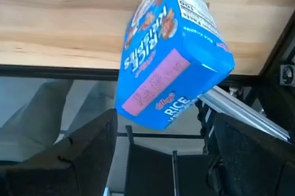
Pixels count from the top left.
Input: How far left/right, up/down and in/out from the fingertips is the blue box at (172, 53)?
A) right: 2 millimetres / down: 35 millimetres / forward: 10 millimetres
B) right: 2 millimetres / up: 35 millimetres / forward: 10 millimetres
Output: B
